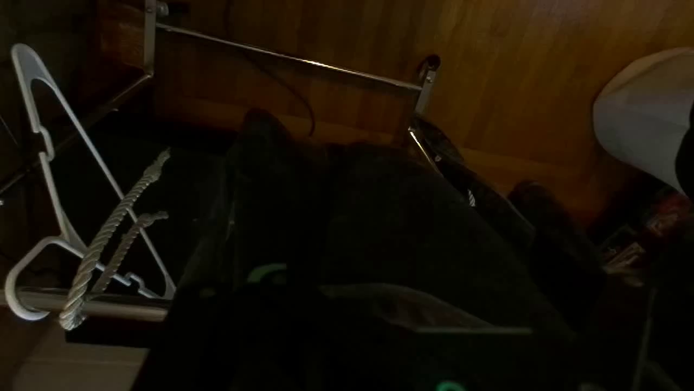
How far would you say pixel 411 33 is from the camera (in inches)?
44.90

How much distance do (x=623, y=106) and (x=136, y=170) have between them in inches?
53.28

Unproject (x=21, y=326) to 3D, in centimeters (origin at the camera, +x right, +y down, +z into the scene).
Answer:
(-87.0, 34.2, 105.8)

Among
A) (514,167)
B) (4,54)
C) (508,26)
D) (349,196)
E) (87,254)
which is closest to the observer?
(87,254)

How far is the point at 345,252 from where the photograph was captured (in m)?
0.415

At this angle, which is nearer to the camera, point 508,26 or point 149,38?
point 149,38

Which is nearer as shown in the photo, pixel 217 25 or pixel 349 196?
pixel 349 196

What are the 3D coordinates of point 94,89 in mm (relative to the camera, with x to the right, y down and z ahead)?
(-697, -295, 1088)

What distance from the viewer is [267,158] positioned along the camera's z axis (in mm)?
565

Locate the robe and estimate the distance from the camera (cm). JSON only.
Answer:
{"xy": [391, 217], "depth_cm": 46.3}

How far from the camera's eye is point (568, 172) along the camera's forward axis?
144.8cm

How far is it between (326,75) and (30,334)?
3.696 feet

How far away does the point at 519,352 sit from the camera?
3.50 inches

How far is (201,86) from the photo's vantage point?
1.148 meters

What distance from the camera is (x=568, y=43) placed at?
1.209m

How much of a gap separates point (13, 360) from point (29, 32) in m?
0.853

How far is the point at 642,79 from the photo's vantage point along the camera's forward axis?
3.899 feet

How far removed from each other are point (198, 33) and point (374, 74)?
499mm
